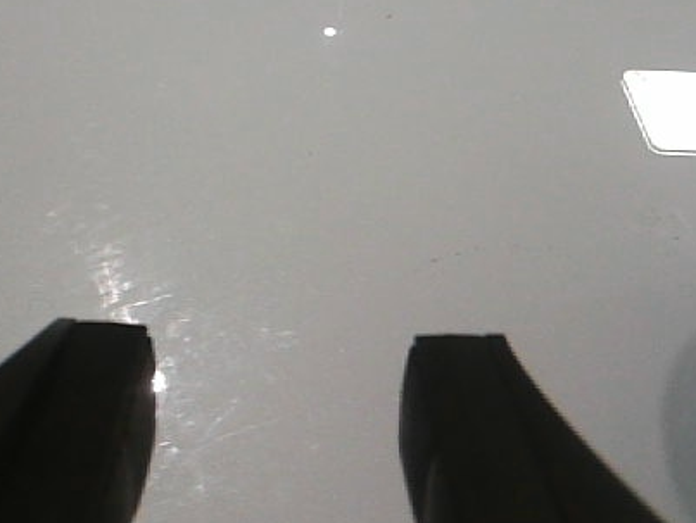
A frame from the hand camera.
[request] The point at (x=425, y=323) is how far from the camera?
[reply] In this image, the depth of the point at (x=425, y=323) is roughly 41.1 cm.
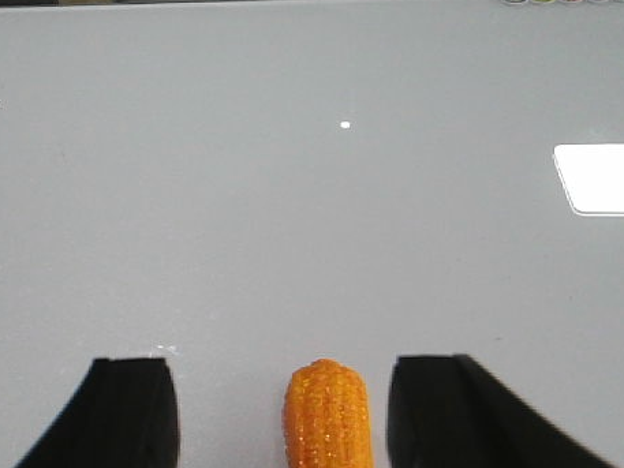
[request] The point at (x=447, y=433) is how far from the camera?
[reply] In this image, the depth of the point at (x=447, y=433) is roughly 9.4 cm.
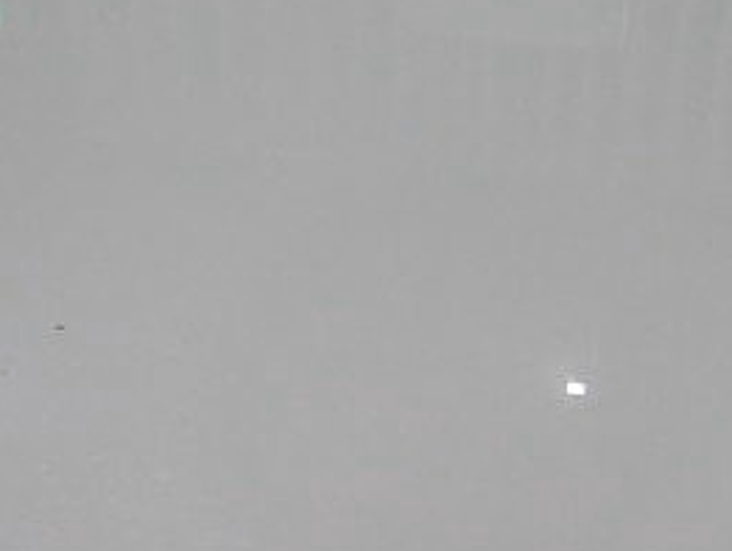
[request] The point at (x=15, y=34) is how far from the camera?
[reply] In this image, the depth of the point at (x=15, y=34) is roughly 64.1 cm.
